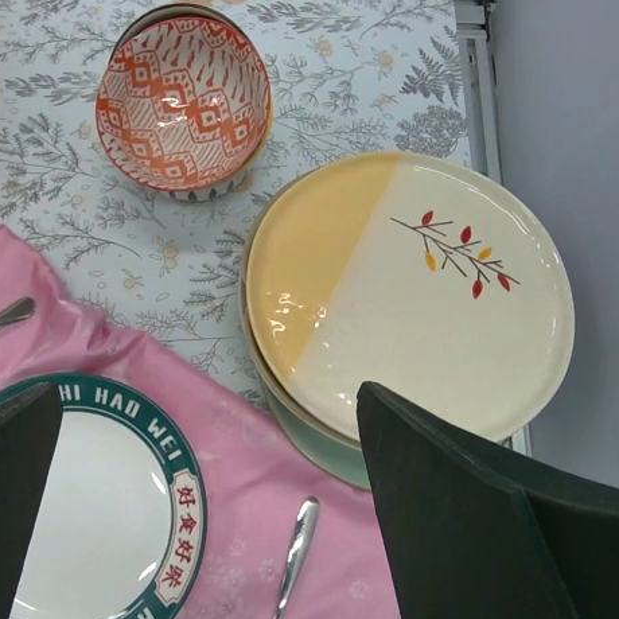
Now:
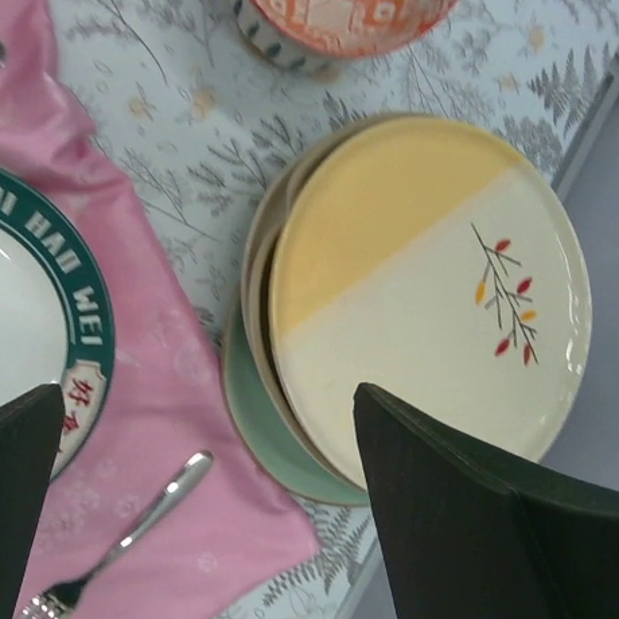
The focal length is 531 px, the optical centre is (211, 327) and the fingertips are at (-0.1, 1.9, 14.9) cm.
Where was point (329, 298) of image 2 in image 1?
[309, 331]
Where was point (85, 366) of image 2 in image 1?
[179, 476]
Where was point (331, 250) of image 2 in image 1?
[291, 299]
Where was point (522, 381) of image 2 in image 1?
[514, 303]
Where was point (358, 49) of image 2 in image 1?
[236, 164]
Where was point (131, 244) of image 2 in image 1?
[169, 374]
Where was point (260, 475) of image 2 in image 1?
[360, 494]
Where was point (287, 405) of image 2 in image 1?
[328, 427]
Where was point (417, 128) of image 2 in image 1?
[310, 182]
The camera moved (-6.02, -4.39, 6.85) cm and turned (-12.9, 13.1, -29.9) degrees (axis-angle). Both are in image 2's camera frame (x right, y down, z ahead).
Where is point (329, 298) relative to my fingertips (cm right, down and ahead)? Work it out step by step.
Match in image 1: (309, 331)
Lens distortion: small
Without the rotation = (309, 331) rotated by (12.9, -13.1, 29.9) degrees = (208, 233)
Parallax in x = 208 - 329 = -121 px
Pixels from centre = 208 - 211 = -3 px
Depth = (focal length * move right - pixels from centre * move ahead) / parallax = (531 * (-6.02) - (-3) * 6.85) / (-121) = (-3196.62 - (-20.55)) / (-121) = -3176.07 / (-121) = 26.2 cm
Right of the camera = (x - centre x) * depth / focal length = (329 - 211) * 26.2 / 531 = 5.8 cm
Down from the camera = (y - centre y) * depth / focal length = (298 - 327) * 26.2 / 531 = -1.4 cm
From the fingertips = (right, down, depth) - fingertips = (5.8, -1.4, 26.2) - (-0.1, 1.9, 14.9) = (5.9, -3.3, 11.3) cm
Would the fingertips close on that exact spot? no
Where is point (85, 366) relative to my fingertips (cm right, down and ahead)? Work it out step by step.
Match in image 1: (179, 476)
Lens distortion: small
Without the rotation = (179, 476) rotated by (12.9, -13.1, 29.9) degrees = (19, 294)
Parallax in y = 294 - 366 = -72 px
Pixels from centre = 294 - 327 = -33 px
Depth = (focal length * move down - pixels from centre * move ahead) / parallax = (531 * (-4.39) - (-33) * 6.85) / (-72) = (-2331.09 - (-226.05)) / (-72) = -2105.04 / (-72) = 29.2 cm
Right of the camera = (x - centre x) * depth / focal length = (85 - 211) * 29.2 / 531 = -6.9 cm
Down from the camera = (y - centre y) * depth / focal length = (366 - 327) * 29.2 / 531 = 2.1 cm
From the fingertips = (right, down, depth) - fingertips = (-6.9, 2.1, 29.2) - (-0.1, 1.9, 14.9) = (-6.8, 0.2, 14.3) cm
Would the fingertips close on that exact spot? no
